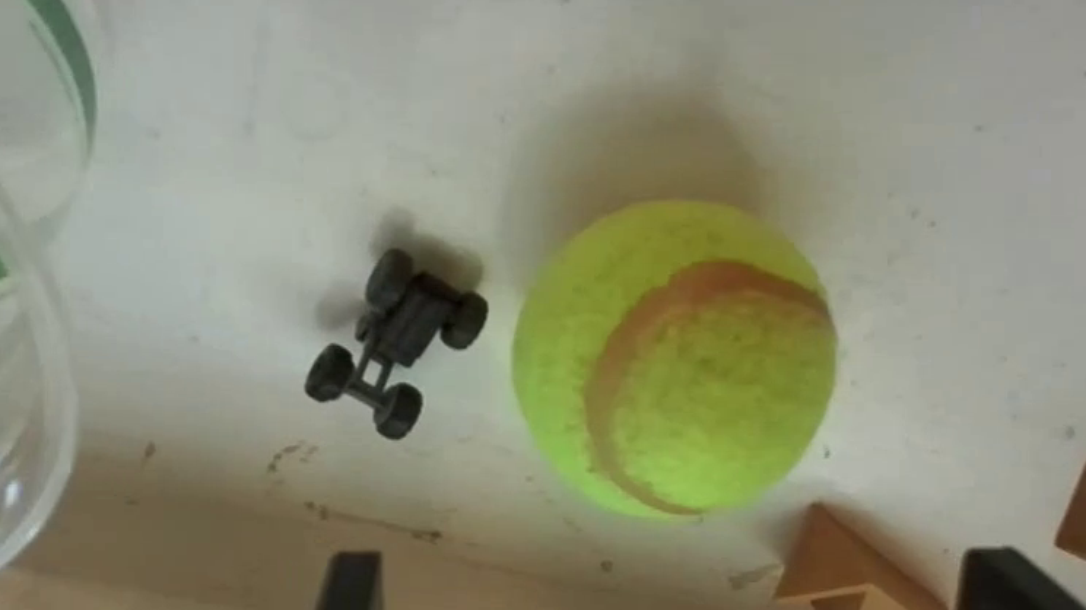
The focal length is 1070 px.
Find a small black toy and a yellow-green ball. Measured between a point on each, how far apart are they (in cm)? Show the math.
Small black toy: at (418, 311), depth ~ 22.7 cm
Yellow-green ball: at (678, 337), depth ~ 18.4 cm
Difference in the image plane ~ 4.8 cm
Depth difference = 22.7 - 18.4 = 4.3 cm
Straight-line distance = sqrt(difference in the image plane**2 + depth difference**2) = sqrt(4.8**2 + 4.3**2) = 6.4 cm
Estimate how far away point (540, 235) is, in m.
0.230
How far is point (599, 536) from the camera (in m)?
0.287
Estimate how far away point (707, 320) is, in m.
0.184
